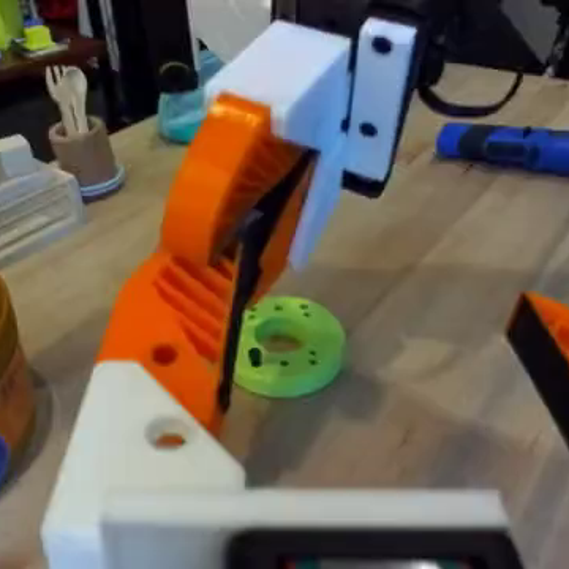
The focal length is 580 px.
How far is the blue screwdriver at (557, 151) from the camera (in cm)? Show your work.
Real size ≈ 4.3 cm
Endpoints: (556, 172), (559, 130)
Size in pixels = √((559 − 556)² + (172 − 130)²) = 42 px
Distance from the camera = focal length × real size / size in pixels = 580 × 4.3 / 42 = 59.4 cm
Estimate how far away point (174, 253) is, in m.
0.177
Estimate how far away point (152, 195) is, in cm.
61.8
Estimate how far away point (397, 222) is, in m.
0.549
